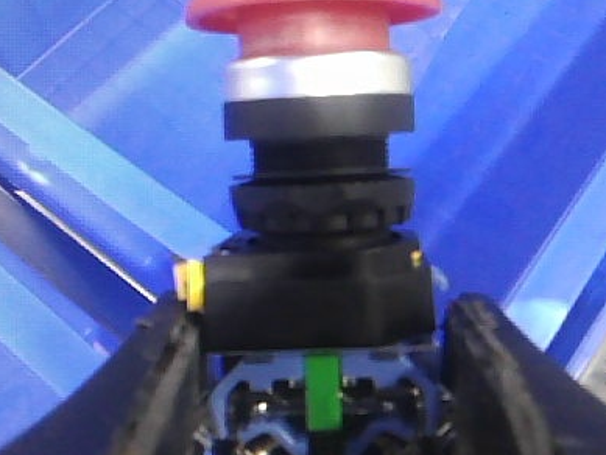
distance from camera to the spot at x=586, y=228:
237 millimeters.
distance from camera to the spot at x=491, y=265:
409 millimeters.
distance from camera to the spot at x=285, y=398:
112 millimeters.
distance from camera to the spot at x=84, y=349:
219 millimeters.
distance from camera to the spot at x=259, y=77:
107 millimeters.
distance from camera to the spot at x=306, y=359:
109 millimeters.
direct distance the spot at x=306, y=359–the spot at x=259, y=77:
40 millimeters.
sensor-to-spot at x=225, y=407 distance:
113 millimeters.
